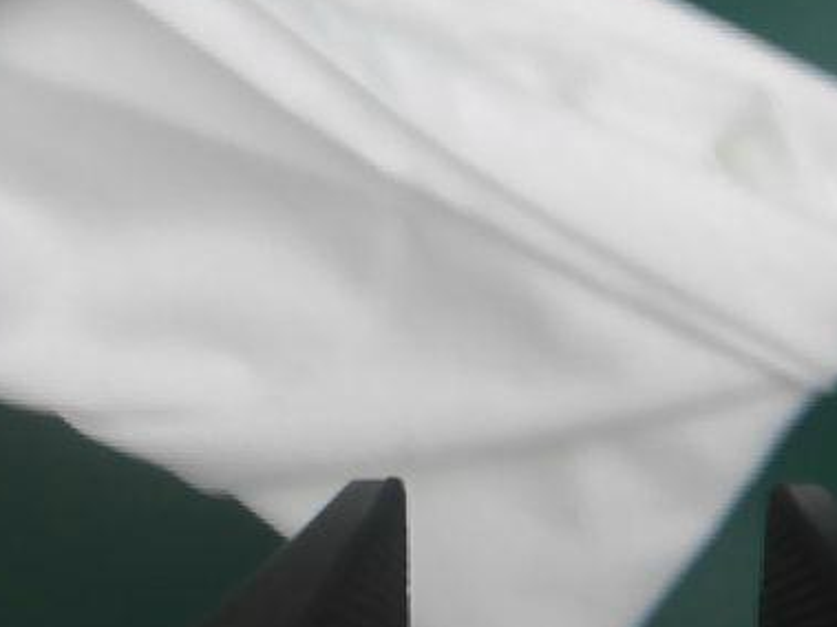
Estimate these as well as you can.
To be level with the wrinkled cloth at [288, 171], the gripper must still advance 5 in.
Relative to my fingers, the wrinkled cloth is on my left.
